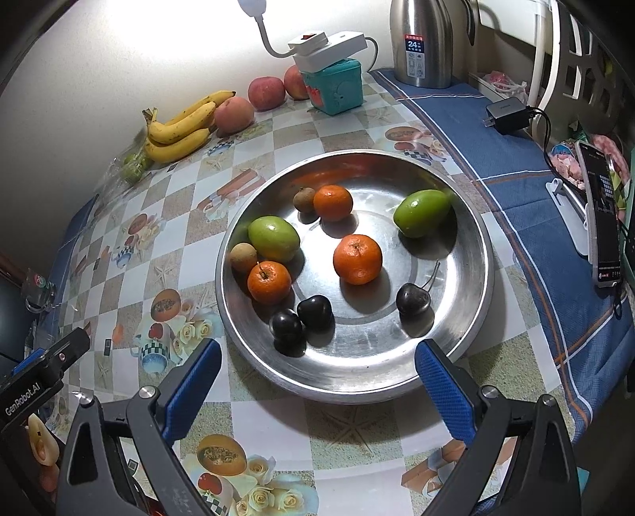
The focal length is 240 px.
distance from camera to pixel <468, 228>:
7.0 inches.
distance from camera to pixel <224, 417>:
6.9 inches.
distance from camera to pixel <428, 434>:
5.3 inches.
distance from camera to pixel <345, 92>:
11.8 inches.
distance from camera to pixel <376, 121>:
11.9 inches.
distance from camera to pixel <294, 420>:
6.5 inches.
